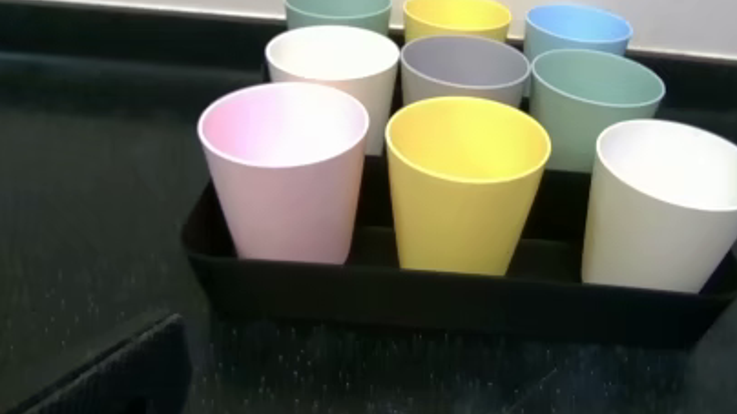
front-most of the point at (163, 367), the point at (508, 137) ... the point at (163, 367)
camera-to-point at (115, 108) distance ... 17.9 inches
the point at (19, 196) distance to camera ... 14.6 inches
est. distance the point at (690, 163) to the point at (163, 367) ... 10.1 inches
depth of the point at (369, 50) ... 14.1 inches
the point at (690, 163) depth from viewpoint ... 10.6 inches
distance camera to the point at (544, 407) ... 10.0 inches
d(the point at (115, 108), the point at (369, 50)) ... 8.3 inches
